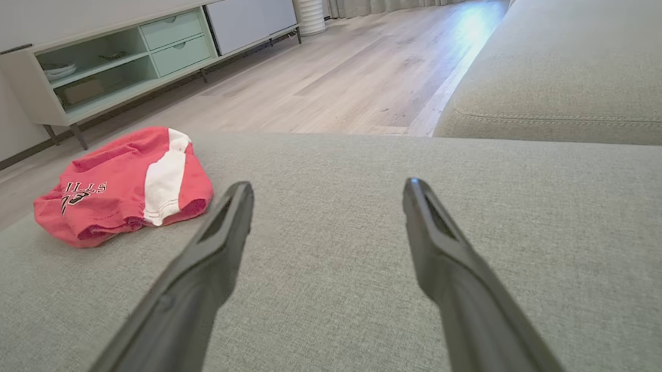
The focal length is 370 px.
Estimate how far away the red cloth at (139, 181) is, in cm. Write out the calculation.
Actual size: about 16.9 cm
Endpoints: (35, 212), (200, 164)
Size in the image = sqrt((200 - 35)^2 + (212 - 164)^2) = 172 px
Depth = focal length * actual size / size in the image = 370 * 16.9 / 172 = 36.4 cm
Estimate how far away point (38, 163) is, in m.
1.802
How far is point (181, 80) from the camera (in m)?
2.684
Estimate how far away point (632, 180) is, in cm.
26.9
